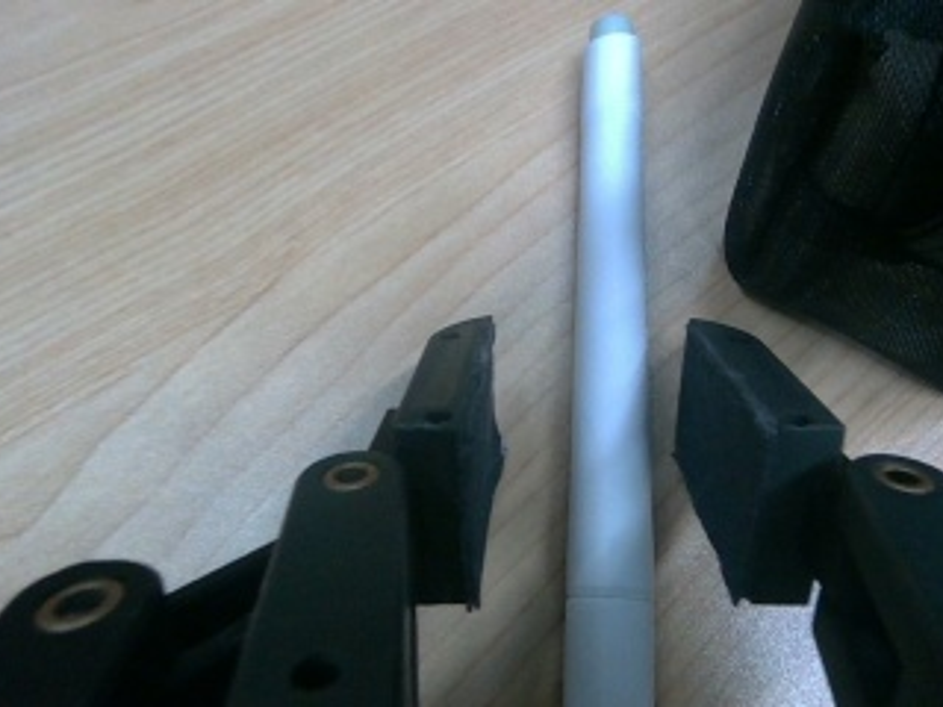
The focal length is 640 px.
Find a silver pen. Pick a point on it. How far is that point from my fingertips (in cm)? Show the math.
Where the fingertips would meet: at (585, 396), depth ≈ 11.4 cm
Silver pen: at (608, 354), depth ≈ 10.8 cm
Forward = object depth - fingertip depth = 10.8 - 11.4 = -0.6 cm
Right of the fingertips ≈ 0.4 cm
Down from the fingertips ≈ -0.7 cm
Distance = √(forward² + right² + down²) = √((-0.6)² + 0.4² + (-0.7)²) = 1.0 cm
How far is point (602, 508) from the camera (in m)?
0.10
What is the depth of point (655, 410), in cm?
11.4
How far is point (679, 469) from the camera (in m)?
0.11
